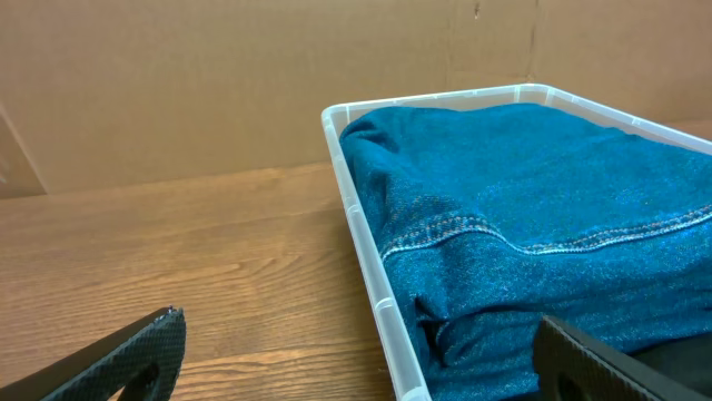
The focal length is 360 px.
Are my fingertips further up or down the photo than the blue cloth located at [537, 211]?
Down.
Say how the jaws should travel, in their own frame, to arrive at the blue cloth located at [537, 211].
Right by 4.4 inches, down by 1.3 inches and forward by 5.1 inches.
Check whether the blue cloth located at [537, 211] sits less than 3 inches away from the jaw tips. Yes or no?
No.
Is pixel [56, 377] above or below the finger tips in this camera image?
Below.
